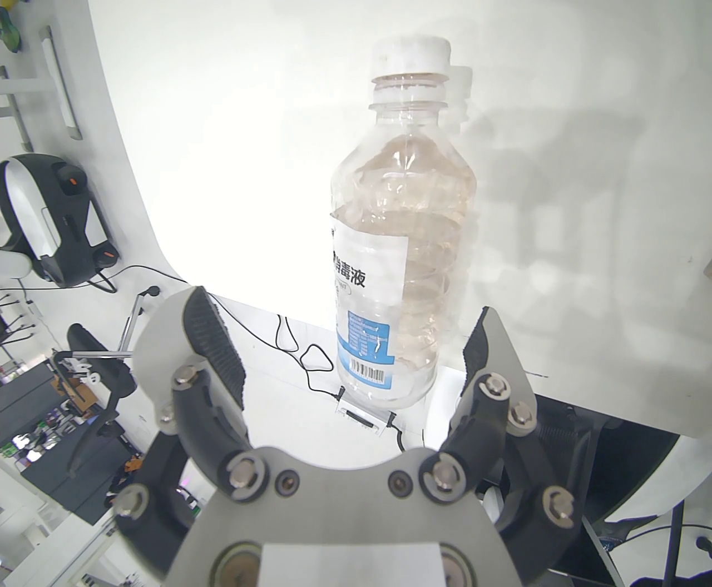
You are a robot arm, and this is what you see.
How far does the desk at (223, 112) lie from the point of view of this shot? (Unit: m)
0.176 metres
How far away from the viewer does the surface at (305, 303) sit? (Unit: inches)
9.4 inches
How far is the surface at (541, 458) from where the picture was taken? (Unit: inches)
2.8 inches
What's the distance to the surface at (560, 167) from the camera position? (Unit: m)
0.119 metres
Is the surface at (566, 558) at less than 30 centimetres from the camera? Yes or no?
no
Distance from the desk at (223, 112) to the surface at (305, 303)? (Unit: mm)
155 millimetres
